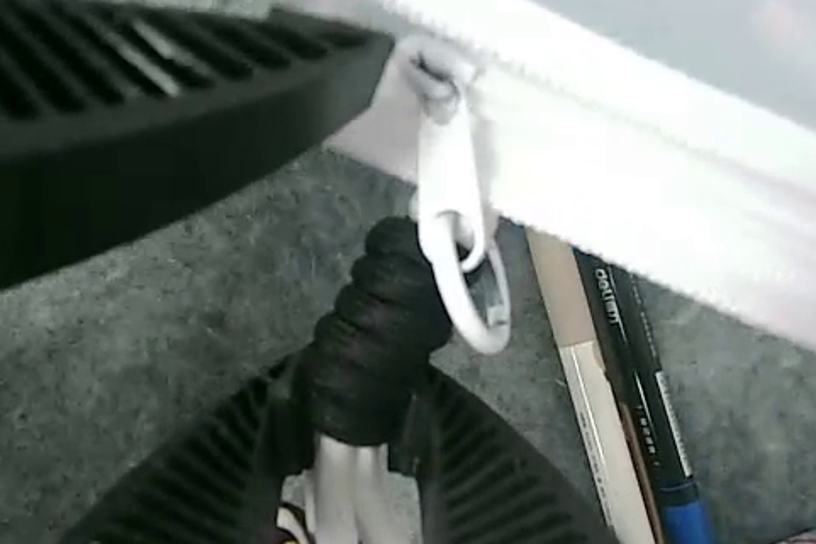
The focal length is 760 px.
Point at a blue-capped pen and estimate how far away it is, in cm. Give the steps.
Pixel: (623, 333)
Endpoints: (627, 415), (669, 402)
Span in pixels = √((669 - 627)² + (415 - 402)²) = 44 px
Actual span ≈ 1.1 cm
Depth = focal length · actual span / span in pixels = 760 · 1.1 / 44 = 19.0 cm
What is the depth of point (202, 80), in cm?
9.4
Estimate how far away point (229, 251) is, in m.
0.208
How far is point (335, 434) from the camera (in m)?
0.115
